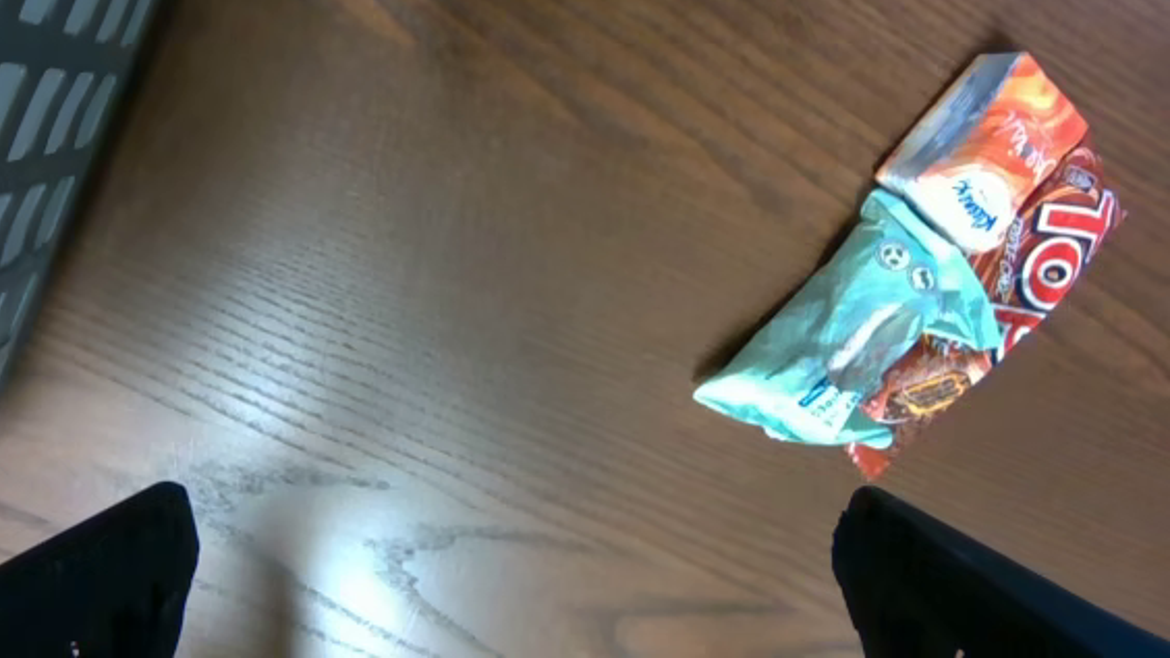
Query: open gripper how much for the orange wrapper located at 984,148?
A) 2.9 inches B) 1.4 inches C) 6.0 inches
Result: A)
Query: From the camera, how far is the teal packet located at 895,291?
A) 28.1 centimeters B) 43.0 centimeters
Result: A)
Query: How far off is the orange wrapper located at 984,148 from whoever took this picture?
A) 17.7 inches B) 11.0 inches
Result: B)
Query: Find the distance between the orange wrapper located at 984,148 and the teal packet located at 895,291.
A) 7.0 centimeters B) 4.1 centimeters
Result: A)
